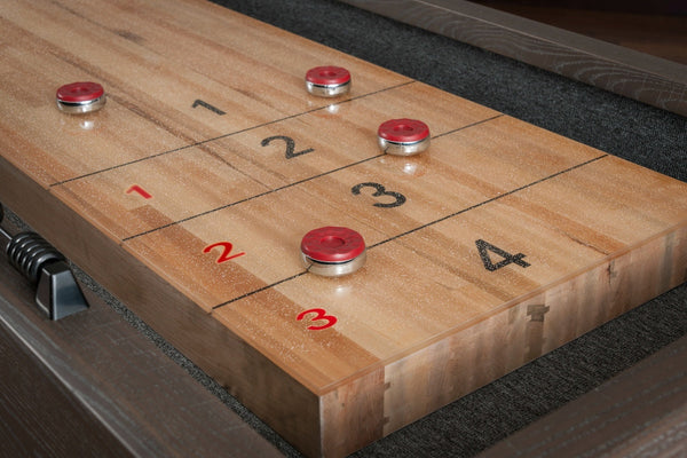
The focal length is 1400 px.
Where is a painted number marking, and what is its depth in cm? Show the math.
Position in the image: (289, 145)
Edge pixels: (265, 139), (312, 151)
Apparent size = sqrt((312 - 265)^2 + (151 - 139)^2) = 49 px
Physical size ≈ 5.2 cm
Depth = focal length * physical size / apparent size = 1400 * 5.2 / 49 = 148.6 cm
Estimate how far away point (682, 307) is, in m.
1.36
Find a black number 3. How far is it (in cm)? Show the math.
Position in the image: (380, 194)
Edge pixels: (354, 186), (404, 203)
Apparent size = sqrt((404 - 354)^2 + (203 - 186)^2) = 53 px
Physical size ≈ 5.4 cm
Depth = focal length * physical size / apparent size = 1400 * 5.4 / 53 = 142.6 cm
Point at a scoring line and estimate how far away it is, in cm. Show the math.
Position in the image: (428, 223)
Edge pixels: (215, 306), (607, 155)
Apparent size = sqrt((607 - 215)^2 + (306 - 155)^2) = 420 px
Physical size ≈ 42.5 cm
Depth = focal length * physical size / apparent size = 1400 * 42.5 / 420 = 141.7 cm
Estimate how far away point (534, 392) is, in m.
1.24
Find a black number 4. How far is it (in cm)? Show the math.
Position in the image: (500, 253)
Edge pixels: (478, 250), (529, 265)
Apparent size = sqrt((529 - 478)^2 + (265 - 250)^2) = 53 px
Physical size ≈ 5.0 cm
Depth = focal length * physical size / apparent size = 1400 * 5.0 / 53 = 132.1 cm
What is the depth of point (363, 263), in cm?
128.3
